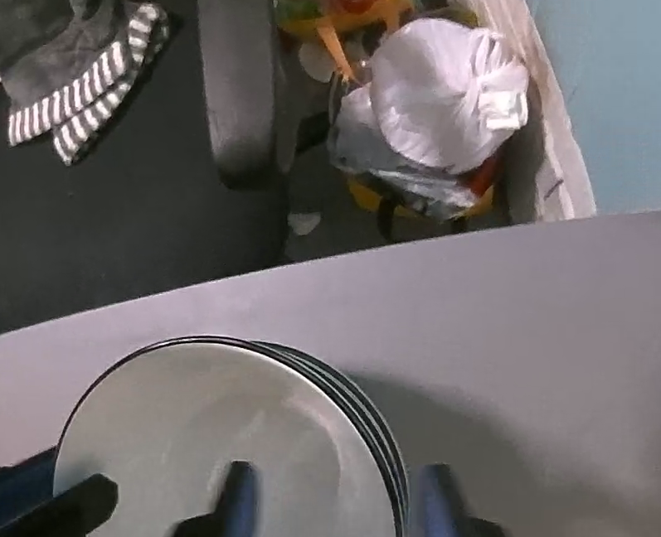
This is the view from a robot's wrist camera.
Question: In the actual world, point <595, 355> is how far from point <537, 292>, in inches? Answer in a sentence.
Answer: The 3D distance between point <595, 355> and point <537, 292> comes to 1.5 inches.

Question: In the actual world, point <240, 58> is how far from point <312, 100>, in inches? Answer in a sentence.
Answer: The 3D distance between point <240, 58> and point <312, 100> comes to 20.0 inches.

Question: In the actual world, point <350, 121> is how far from point <410, 55>, in inches? Answer in a sentence.
Answer: The 3D distance between point <350, 121> and point <410, 55> comes to 5.4 inches.

Question: If I'm looking through this camera, how far away is point <312, 100>, in inches? Answer in a sentence.
Answer: The range from the camera to point <312, 100> is 32.0 inches.

Question: Depth to point <499, 341>, please. Use inches. Answer in a sentence.
Answer: Along the camera's viewing axis, point <499, 341> is 8.3 inches out.

Question: As seen in the photo, which lies farther from the camera: point <240, 58> or point <350, 121>? Answer in a sentence.
Answer: Of point <240, 58> and point <350, 121>, the one farther from the camera is point <350, 121>.

Question: Find the depth of point <595, 355>. Use inches. Answer in a sentence.
Answer: Point <595, 355> lies at roughly 7.9 inches from the camera.

Question: Nearer to camera: point <410, 55>, or point <537, 292>? Answer in a sentence.
Answer: Measured from the camera, the closer of point <410, 55> and point <537, 292> is point <537, 292>.

